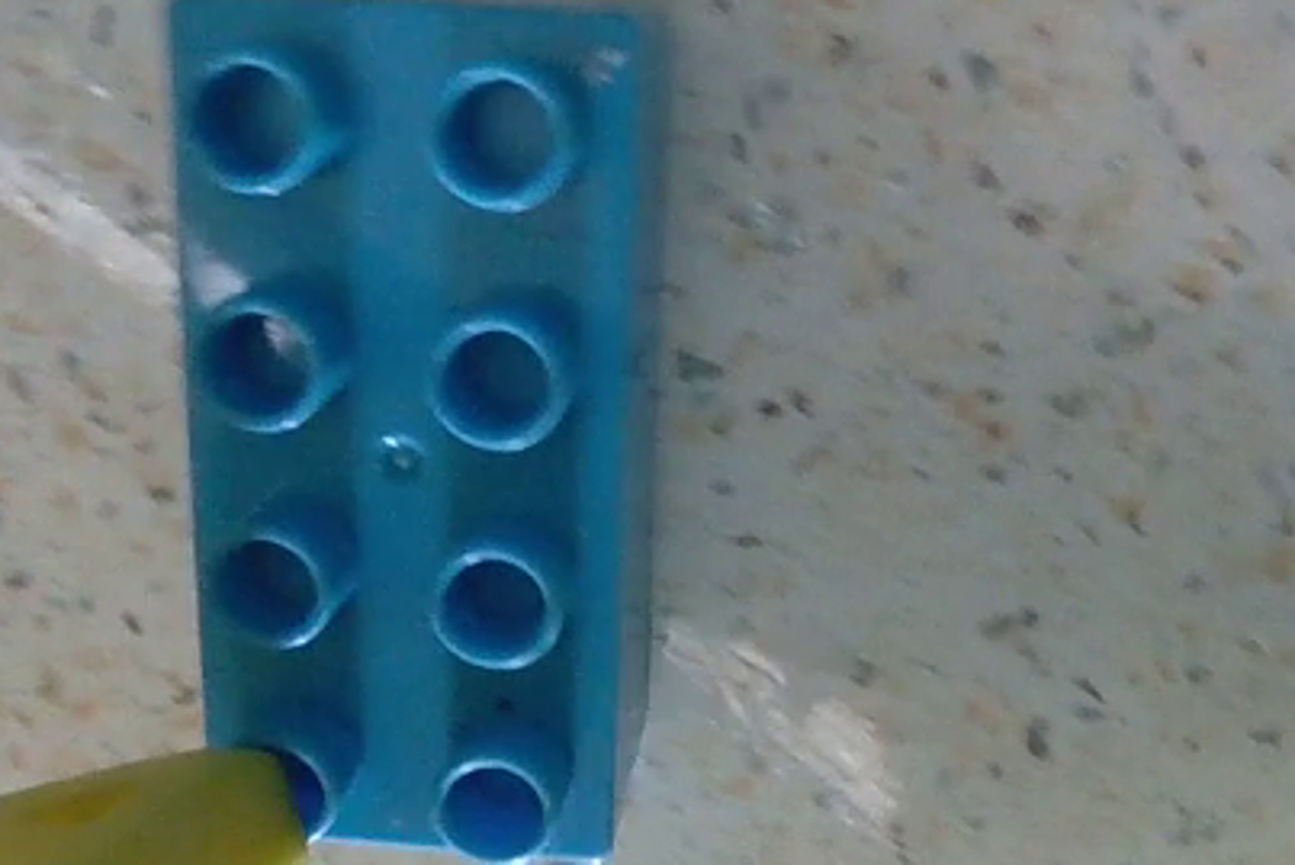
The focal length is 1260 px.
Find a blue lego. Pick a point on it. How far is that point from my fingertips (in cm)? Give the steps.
Where the fingertips would meet: pixel (791, 798), depth ≈ 9.3 cm
Blue lego: pixel (416, 181), depth ≈ 8.2 cm
Forward = object depth - fingertip depth = 8.2 - 9.3 = -1.1 cm
Right of the fingertips ≈ -2.5 cm
Down from the fingertips ≈ -4.4 cm
Total distance = √(forward² + right² + down²) = √((-1.1)² + (-2.5)² + (-4.4)²) = 5.2 cm
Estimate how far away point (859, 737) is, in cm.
11.4
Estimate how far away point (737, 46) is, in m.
0.10
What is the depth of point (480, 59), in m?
0.08
